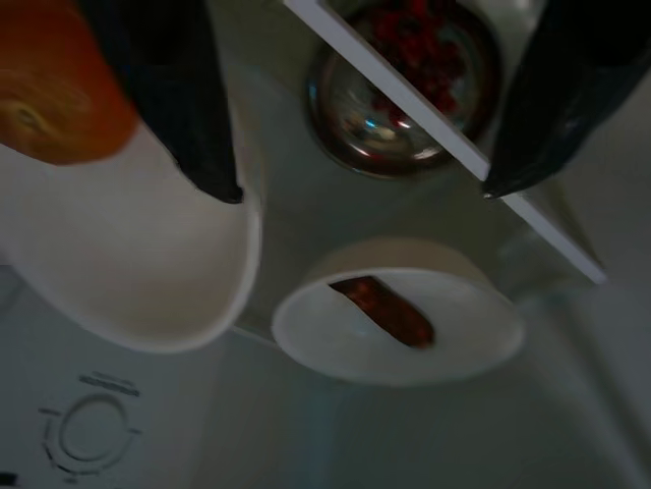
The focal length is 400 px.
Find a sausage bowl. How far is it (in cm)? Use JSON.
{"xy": [397, 324], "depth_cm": 28.5}
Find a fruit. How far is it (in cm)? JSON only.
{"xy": [56, 86], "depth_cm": 13.6}
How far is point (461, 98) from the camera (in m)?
0.37
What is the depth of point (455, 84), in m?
0.37
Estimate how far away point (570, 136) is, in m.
0.08
